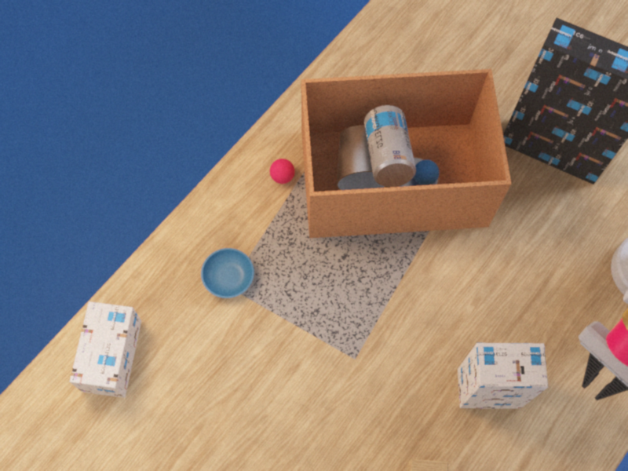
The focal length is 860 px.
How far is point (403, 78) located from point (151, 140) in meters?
1.352

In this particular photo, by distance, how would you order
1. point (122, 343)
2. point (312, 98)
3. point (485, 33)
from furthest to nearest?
point (485, 33), point (312, 98), point (122, 343)

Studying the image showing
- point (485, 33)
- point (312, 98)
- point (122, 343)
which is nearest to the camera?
point (122, 343)

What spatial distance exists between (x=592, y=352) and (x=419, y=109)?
0.511 meters

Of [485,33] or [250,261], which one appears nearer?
[250,261]

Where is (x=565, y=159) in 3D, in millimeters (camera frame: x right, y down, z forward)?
(422, -127, 1439)

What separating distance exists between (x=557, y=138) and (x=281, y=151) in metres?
0.461

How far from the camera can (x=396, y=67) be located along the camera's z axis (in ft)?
5.078

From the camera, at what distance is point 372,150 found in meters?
1.339

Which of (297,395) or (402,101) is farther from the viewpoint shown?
(402,101)

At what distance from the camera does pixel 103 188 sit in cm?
248.8

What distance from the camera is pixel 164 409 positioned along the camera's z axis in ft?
4.322

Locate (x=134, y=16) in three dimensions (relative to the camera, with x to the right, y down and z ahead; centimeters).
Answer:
(-56.6, -69.2, 270.9)

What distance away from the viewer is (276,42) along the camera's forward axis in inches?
105.42

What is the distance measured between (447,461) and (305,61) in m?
1.671

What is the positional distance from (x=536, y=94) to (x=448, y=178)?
0.217m

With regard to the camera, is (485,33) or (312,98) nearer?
(312,98)

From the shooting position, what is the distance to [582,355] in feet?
4.446

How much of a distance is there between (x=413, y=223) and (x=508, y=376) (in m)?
0.322

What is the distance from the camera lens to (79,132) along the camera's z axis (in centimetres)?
255.5

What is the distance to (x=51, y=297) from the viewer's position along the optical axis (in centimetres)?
236.4

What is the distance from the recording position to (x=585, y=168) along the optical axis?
143.3 cm

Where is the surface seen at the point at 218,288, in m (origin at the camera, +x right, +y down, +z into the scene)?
(-0.154, 0.085, 1.385)
